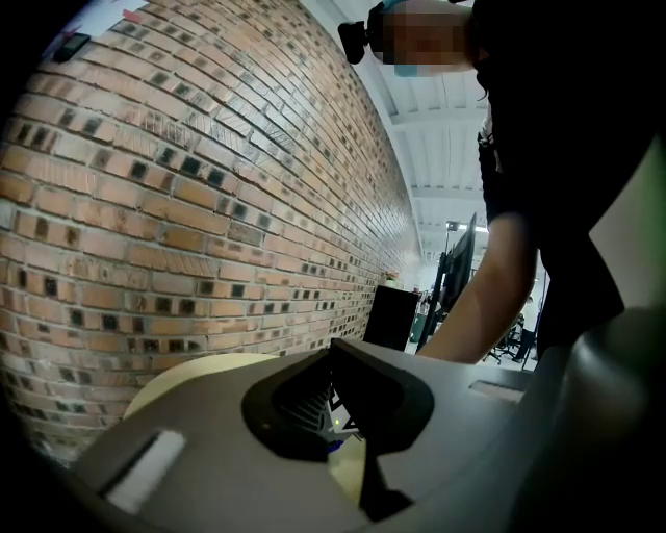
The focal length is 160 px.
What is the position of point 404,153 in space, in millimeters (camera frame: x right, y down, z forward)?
(1132, -1767, 2081)

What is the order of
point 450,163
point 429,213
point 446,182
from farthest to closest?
point 429,213 > point 446,182 > point 450,163

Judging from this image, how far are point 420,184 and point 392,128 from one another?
1778 mm

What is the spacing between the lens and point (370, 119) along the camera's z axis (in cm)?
99.3

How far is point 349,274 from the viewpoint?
1070mm

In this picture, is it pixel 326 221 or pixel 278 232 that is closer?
pixel 278 232

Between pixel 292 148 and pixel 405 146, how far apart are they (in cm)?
230.0

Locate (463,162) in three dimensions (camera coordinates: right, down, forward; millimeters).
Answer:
(2076, -1616, 1815)

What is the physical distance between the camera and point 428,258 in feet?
13.44

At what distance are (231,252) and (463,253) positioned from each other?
1465 mm

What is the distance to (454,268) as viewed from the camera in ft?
4.05

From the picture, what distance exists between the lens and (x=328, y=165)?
70.7cm

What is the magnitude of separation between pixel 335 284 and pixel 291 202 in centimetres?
55.0

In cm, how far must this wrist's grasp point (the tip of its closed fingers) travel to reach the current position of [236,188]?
50.1

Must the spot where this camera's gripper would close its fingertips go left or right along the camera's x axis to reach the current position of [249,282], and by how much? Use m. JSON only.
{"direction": "left", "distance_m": 0.293}

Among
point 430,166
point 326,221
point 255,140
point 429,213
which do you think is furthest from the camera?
point 429,213

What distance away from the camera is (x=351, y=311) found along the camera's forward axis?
1213mm

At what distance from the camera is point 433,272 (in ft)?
13.15

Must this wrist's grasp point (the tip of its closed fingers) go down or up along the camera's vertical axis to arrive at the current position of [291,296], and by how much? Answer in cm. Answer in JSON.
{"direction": "down", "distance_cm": 8.8}

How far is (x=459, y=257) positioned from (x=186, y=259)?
1.67m

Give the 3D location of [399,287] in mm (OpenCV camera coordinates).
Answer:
(940, 342, 2136)

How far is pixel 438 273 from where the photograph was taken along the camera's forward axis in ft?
4.92

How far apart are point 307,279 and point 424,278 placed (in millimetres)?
4337

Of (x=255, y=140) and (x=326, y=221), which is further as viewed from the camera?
(x=326, y=221)

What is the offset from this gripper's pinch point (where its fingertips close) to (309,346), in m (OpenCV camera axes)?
(-0.144, 0.417, 0.723)

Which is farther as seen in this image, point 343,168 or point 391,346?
point 391,346

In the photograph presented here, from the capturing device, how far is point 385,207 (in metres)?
1.48
